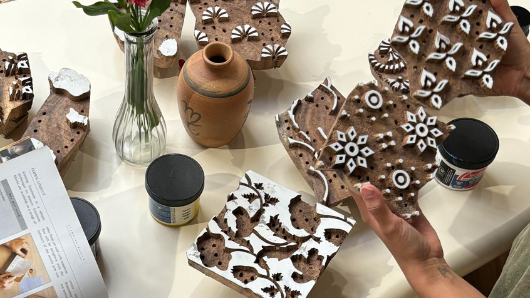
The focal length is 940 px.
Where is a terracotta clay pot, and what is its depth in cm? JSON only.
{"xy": [214, 95], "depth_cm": 109.5}
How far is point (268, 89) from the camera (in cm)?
124.8
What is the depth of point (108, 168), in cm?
115.8
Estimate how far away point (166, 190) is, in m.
1.065
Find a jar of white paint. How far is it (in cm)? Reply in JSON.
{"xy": [466, 154], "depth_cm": 111.3}
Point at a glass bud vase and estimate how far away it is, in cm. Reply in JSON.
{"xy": [140, 104], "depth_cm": 109.4}
